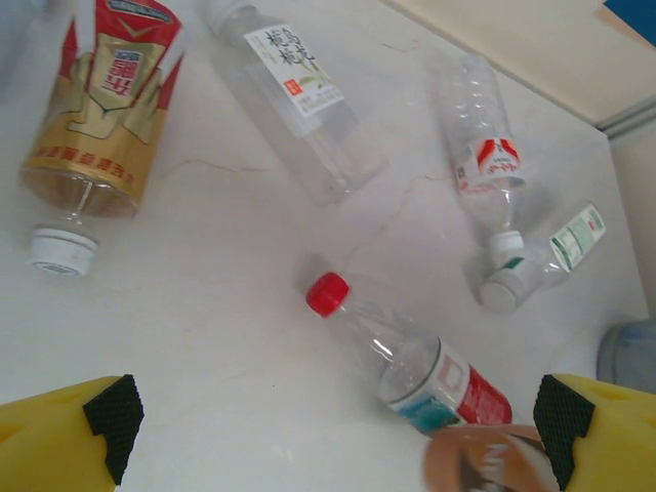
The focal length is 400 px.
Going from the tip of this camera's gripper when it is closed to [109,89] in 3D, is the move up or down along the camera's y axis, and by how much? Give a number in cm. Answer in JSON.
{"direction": "up", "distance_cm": 12.5}

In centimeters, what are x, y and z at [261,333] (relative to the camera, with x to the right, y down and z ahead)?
(-5.0, 6.6, 30.0)

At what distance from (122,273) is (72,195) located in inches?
2.57

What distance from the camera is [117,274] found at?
0.862 feet

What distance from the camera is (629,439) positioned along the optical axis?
0.213 feet

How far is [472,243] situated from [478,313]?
0.257ft

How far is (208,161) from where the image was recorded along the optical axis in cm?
31.8

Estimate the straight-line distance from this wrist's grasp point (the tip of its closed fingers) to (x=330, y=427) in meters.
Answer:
0.237

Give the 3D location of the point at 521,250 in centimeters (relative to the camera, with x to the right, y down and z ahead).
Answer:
(20.4, 0.6, 42.6)

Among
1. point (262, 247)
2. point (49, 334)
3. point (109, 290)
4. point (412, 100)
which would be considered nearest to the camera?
point (49, 334)

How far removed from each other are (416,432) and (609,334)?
0.355 m

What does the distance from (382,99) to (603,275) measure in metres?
0.416

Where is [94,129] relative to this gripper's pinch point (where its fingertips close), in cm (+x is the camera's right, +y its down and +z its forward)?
(-13.0, -9.8, 12.5)

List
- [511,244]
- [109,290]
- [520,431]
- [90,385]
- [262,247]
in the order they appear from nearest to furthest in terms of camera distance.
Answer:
1. [90,385]
2. [520,431]
3. [109,290]
4. [262,247]
5. [511,244]

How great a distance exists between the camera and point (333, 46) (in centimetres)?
42.9

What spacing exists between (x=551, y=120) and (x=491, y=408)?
51.8 centimetres

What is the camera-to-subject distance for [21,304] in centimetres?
23.3

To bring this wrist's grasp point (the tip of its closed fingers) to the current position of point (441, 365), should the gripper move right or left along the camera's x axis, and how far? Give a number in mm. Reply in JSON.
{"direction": "right", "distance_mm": 83}

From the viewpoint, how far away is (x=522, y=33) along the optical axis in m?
0.572

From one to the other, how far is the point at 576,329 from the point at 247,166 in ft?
1.483

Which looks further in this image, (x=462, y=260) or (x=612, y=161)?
(x=612, y=161)

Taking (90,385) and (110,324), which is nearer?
(90,385)

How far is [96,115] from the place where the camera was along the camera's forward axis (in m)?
0.222

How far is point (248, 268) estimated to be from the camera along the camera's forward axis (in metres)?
0.310

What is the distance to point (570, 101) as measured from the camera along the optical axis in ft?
2.301

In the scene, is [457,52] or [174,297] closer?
[174,297]

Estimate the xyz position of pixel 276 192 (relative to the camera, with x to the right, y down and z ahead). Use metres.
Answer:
(-0.044, -0.045, 0.341)
